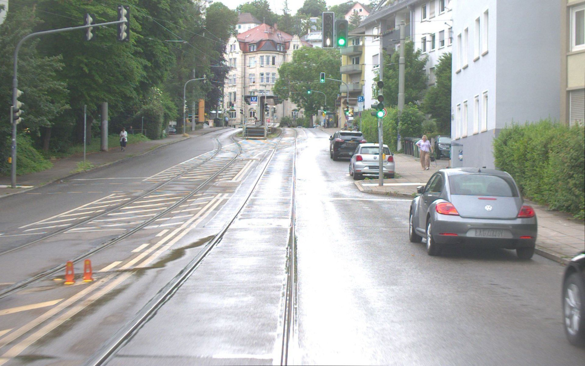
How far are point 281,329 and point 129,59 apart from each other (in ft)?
154

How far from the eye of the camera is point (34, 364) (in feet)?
26.3

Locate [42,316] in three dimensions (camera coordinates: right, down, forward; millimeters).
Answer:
(-2497, 1368, 10512)

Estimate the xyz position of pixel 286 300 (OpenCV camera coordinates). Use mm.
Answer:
(-47, 1347, 11654)

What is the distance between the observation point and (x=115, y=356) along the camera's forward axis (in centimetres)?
837

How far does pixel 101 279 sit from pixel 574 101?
24.1 meters

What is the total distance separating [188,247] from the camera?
61.4ft

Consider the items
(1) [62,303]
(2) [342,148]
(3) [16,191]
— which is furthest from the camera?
(2) [342,148]

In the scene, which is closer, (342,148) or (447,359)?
(447,359)

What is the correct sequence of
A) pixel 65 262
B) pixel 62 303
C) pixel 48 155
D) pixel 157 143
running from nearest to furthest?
pixel 62 303 < pixel 65 262 < pixel 48 155 < pixel 157 143

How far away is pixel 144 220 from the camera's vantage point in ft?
79.9

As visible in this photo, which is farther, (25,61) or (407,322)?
(25,61)

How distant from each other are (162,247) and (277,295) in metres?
6.52

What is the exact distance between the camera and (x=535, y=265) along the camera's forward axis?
16659 mm

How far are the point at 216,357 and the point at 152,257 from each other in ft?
28.1

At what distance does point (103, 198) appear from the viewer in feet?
106

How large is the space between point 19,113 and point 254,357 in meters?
36.8

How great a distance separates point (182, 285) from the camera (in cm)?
1313

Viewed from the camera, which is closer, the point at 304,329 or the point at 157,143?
the point at 304,329

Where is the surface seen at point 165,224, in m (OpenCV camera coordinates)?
(-2.84, 1.01, 23.72)

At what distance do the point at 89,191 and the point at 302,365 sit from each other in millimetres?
28257

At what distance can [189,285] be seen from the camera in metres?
13.0

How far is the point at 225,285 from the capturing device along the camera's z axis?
13.0m
